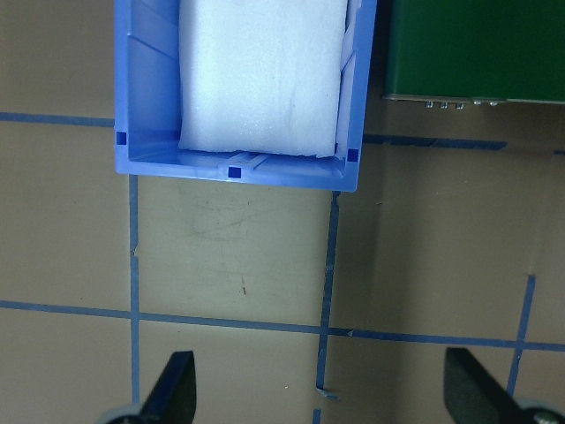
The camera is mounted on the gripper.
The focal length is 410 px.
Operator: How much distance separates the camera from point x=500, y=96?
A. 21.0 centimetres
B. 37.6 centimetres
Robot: B
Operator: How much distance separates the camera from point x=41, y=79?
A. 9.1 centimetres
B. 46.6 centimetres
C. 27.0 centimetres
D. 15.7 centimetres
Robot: B
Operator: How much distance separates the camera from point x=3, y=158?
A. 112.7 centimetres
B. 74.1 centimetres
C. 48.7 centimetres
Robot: C
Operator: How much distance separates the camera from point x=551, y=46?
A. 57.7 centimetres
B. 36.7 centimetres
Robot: B
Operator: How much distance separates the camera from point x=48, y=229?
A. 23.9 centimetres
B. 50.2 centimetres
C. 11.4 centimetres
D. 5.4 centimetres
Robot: B
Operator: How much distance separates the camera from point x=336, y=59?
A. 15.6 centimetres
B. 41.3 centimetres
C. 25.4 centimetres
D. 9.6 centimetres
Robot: B
